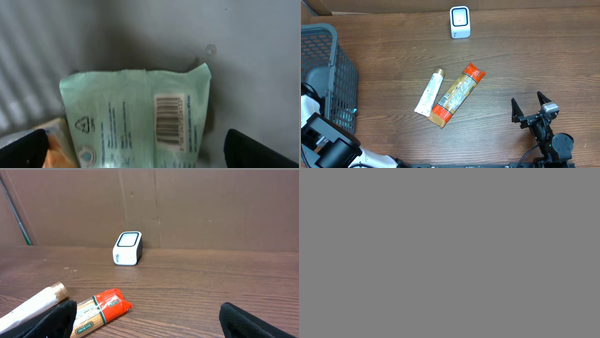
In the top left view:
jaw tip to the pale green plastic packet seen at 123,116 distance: 1.5 centimeters
